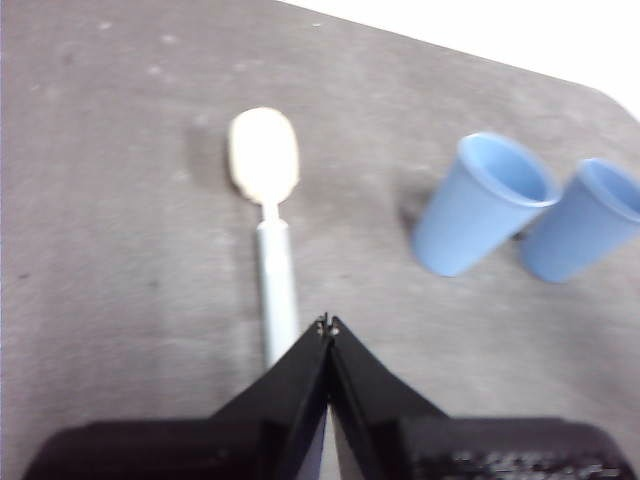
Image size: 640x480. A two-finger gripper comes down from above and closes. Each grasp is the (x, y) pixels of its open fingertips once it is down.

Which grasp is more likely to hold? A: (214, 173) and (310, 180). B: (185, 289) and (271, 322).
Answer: A

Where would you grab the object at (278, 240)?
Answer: [[242, 235], [291, 237]]

